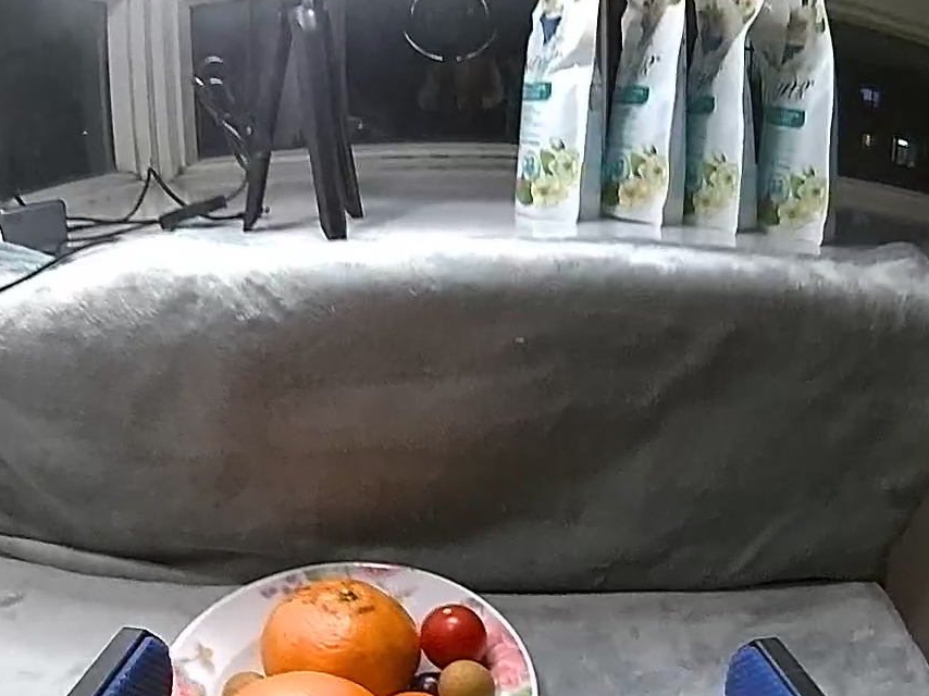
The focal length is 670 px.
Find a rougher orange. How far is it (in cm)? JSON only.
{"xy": [341, 641], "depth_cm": 27.8}
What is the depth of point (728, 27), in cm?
39.2
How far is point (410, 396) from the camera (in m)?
0.332
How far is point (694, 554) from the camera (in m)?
0.366
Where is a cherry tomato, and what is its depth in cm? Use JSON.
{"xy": [455, 635], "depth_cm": 30.0}
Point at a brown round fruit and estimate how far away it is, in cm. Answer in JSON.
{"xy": [471, 693], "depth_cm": 27.9}
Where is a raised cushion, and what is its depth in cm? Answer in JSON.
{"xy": [376, 405], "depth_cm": 33.4}
